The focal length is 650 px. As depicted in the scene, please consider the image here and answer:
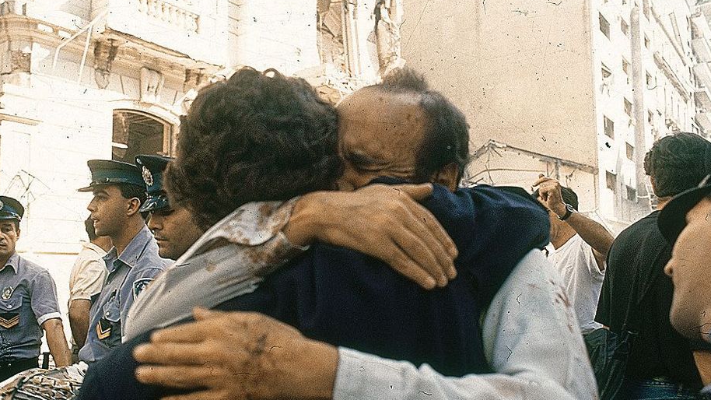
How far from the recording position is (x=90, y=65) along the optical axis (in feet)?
29.0

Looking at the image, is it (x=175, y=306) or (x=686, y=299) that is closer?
(x=175, y=306)

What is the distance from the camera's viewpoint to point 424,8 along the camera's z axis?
2079 cm

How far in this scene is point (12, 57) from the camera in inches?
320

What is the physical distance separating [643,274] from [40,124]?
25.9 ft

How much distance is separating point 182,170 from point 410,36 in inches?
714

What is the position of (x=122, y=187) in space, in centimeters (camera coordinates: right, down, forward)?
(-142, -7, 386)

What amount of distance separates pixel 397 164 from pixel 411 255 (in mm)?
272

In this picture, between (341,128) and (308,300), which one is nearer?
(308,300)

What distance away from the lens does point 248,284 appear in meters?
1.19

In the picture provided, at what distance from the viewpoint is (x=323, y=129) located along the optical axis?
4.27ft

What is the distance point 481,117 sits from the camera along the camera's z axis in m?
21.8

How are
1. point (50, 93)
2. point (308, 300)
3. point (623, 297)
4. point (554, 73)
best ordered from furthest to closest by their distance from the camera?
point (554, 73), point (50, 93), point (623, 297), point (308, 300)

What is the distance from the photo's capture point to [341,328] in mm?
1100

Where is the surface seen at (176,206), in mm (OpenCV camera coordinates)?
(-414, 15, 1472)

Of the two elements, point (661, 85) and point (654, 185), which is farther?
point (661, 85)

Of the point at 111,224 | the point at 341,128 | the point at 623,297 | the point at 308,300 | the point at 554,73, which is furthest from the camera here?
the point at 554,73

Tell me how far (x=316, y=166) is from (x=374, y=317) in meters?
0.34

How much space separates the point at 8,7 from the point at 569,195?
7368 millimetres

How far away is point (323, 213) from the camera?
1.16 m

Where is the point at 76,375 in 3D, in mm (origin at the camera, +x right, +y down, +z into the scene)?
(-750, 472, 1701)

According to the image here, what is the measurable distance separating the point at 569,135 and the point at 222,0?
1339cm

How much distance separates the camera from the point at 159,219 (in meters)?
3.25
